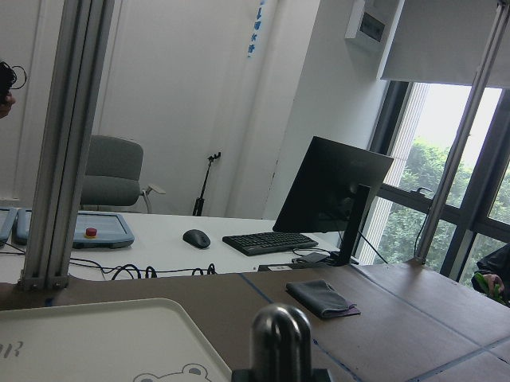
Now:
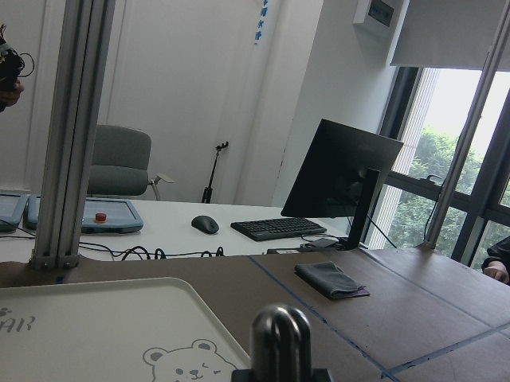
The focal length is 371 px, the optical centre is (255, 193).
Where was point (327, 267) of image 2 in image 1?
[318, 284]
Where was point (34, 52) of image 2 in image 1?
[26, 64]
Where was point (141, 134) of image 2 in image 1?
[133, 145]
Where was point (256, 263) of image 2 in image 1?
[247, 281]
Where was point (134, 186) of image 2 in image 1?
[125, 197]
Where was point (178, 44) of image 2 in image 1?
[172, 55]
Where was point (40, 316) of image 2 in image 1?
[28, 341]
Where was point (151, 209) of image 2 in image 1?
[142, 222]
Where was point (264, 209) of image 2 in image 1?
[256, 222]
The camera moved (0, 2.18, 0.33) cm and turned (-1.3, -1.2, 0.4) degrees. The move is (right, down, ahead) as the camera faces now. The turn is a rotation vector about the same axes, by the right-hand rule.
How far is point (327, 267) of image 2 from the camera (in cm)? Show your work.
Same point in image 1: (318, 284)
Lens distortion: small
With the camera's turn undone = (318, 284) rotated by (1.3, 1.2, -0.4) degrees = (326, 275)
Disparity in y = 275 - 267 = 8 px, too small to triangulate
Depth ≈ 88.5 cm
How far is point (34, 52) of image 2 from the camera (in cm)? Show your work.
Same point in image 1: (26, 64)
Lens distortion: small
With the camera's turn undone = (26, 64) rotated by (1.3, 1.2, -0.4) degrees = (34, 58)
Disparity in y = 58 - 52 = 6 px, too small to triangulate
Depth ≈ 220.8 cm
